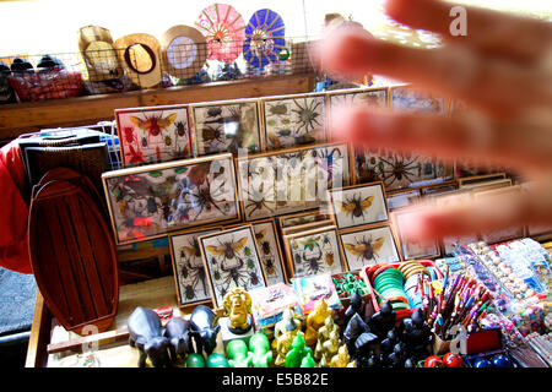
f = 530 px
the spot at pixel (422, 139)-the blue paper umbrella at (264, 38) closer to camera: the spot at pixel (422, 139)
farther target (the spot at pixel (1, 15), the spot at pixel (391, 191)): the spot at pixel (1, 15)
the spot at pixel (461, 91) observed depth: 0.69 metres
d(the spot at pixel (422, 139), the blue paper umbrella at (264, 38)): 2.07 metres
